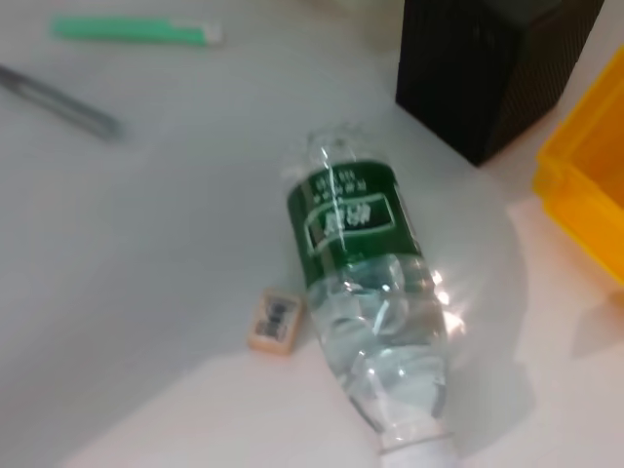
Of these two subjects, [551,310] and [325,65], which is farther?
[325,65]

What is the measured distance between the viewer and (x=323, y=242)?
0.902ft

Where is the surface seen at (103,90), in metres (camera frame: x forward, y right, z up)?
(0.403, -0.145, 0.098)

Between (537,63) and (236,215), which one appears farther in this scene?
(236,215)

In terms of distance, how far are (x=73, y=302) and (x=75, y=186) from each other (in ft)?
0.256

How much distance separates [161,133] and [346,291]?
18.7 cm

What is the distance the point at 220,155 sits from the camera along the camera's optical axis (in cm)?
37.0

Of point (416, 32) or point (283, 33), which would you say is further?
point (283, 33)

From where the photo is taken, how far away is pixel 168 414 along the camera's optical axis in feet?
0.967

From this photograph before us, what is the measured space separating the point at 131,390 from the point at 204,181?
12.8cm

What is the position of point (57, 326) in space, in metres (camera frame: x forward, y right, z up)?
(0.321, -0.141, -0.049)

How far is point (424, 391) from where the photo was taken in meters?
0.248

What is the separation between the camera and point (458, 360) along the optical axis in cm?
30.0

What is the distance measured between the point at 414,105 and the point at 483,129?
0.176 ft

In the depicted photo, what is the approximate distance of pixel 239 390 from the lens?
0.979 feet

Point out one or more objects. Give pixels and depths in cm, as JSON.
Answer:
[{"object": "bottle", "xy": [366, 292], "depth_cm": 26.2}, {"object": "art knife", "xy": [58, 97], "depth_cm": 39.5}, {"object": "trash can", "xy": [585, 185], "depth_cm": 27.2}, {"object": "glue stick", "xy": [132, 31], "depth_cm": 41.7}, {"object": "pen holder", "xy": [497, 68], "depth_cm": 28.6}]

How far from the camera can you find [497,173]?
351mm

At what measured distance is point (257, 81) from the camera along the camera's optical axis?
398 mm
